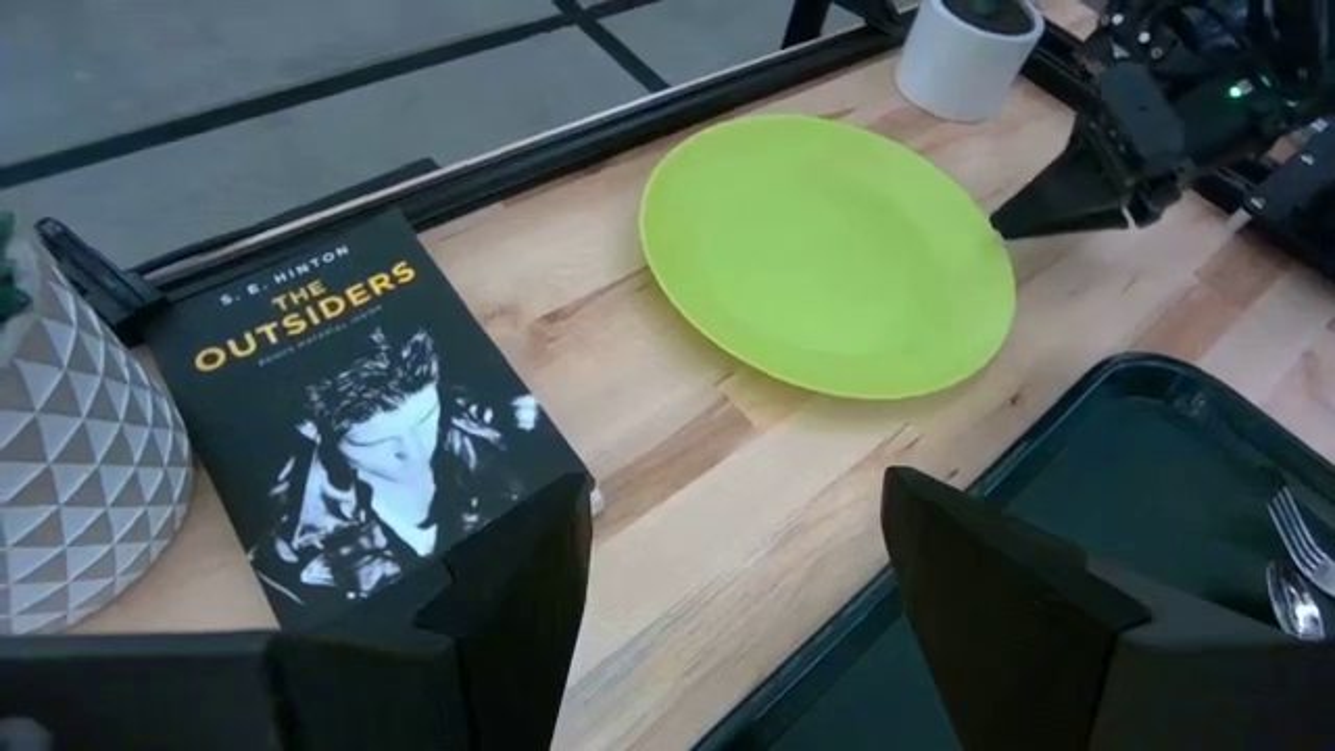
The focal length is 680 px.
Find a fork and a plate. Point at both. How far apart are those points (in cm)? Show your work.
Fork: pixel (1290, 533), depth ≈ 38.6 cm
Plate: pixel (827, 257), depth ≈ 46.1 cm
Difference in the image plane ≈ 30.5 cm
Depth difference = 46.1 − 38.6 = 7.5 cm
Straight-line distance = √(difference in the image plane² + depth difference²) = √(30.5² + 7.5²) = 31.4 cm
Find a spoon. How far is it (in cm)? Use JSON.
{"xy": [1296, 606], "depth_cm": 36.4}
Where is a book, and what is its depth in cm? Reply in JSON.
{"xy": [378, 439], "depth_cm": 32.7}
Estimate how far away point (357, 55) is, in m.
2.111
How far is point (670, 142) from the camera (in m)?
0.510
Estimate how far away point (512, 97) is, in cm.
210.9
